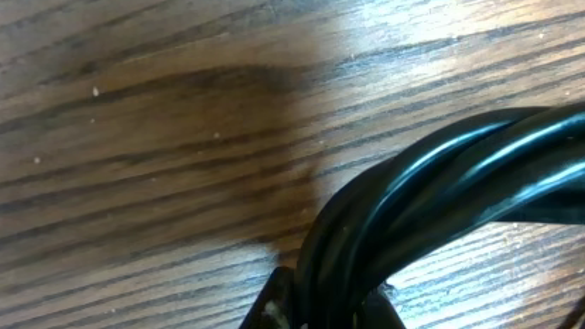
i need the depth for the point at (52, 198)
0.105m
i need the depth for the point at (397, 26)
0.099m
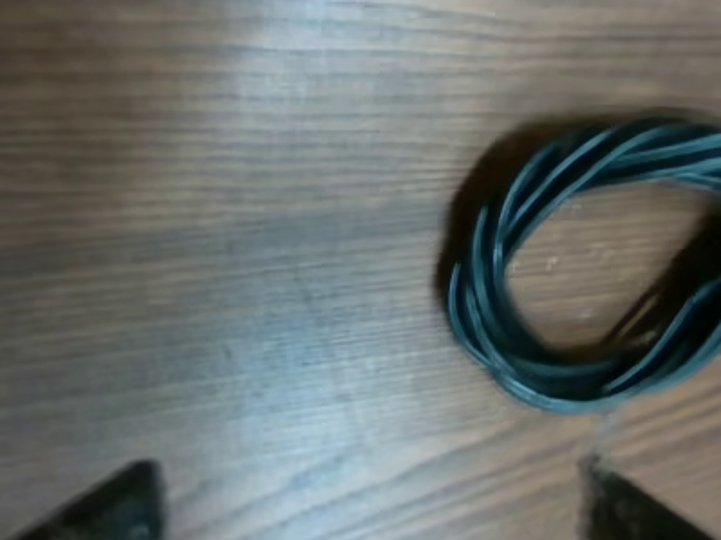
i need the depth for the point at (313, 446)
0.206m
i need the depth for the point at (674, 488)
0.268m
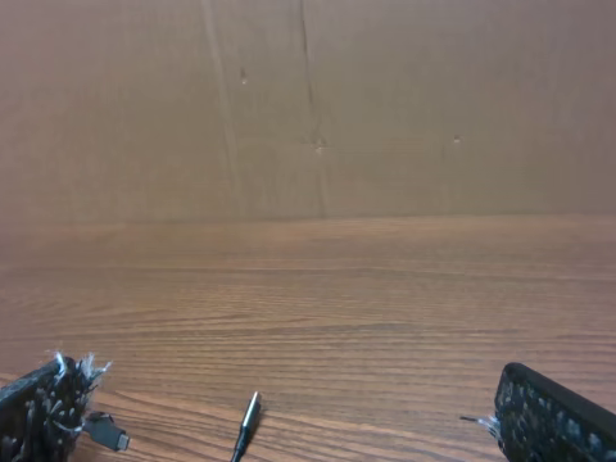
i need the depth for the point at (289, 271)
0.514m
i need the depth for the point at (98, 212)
0.768m
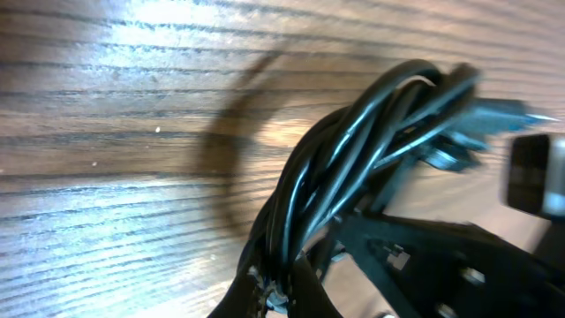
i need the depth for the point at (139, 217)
0.096m
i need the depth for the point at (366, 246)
0.150m
